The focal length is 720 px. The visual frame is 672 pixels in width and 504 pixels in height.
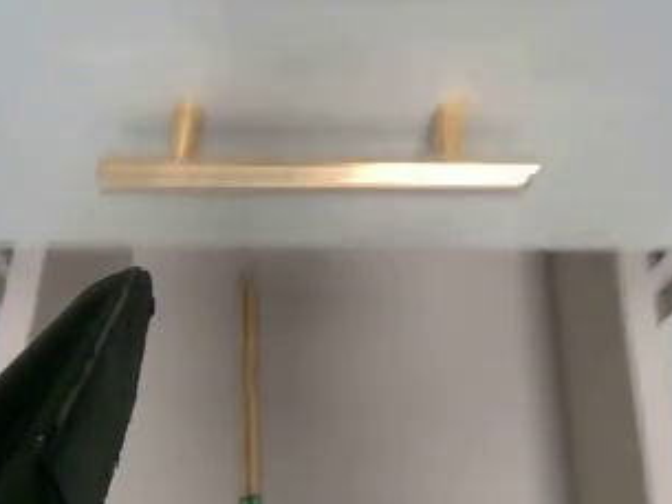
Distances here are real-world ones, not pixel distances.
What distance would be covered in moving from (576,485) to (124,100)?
364mm

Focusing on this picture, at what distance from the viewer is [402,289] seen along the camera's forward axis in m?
0.56

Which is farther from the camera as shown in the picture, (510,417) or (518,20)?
(510,417)

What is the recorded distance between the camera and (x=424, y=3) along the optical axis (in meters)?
0.22

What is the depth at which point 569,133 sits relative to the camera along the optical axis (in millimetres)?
288

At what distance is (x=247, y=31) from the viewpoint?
0.765 feet

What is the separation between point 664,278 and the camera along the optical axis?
41.5cm

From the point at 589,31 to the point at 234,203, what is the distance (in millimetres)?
165

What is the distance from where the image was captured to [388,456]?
0.50m

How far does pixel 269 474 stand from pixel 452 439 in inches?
5.19

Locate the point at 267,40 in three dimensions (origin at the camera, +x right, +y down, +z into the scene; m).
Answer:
(-0.022, -0.067, 0.238)

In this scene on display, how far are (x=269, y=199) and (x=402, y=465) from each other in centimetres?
25.6

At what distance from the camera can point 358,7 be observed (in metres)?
0.23

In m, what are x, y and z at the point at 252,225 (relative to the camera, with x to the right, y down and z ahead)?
(-0.039, -0.012, 0.348)

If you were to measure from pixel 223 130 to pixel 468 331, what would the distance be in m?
0.32

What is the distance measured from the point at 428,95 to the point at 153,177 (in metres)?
0.10

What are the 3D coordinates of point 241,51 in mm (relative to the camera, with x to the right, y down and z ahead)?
(-30, -65, 241)

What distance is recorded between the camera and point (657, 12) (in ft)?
0.75

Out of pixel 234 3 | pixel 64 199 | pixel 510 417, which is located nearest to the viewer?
pixel 234 3

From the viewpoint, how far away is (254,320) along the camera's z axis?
55.2 cm

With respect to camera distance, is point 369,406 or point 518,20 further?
point 369,406

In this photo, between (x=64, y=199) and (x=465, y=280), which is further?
(x=465, y=280)

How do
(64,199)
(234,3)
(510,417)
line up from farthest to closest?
(510,417) → (64,199) → (234,3)
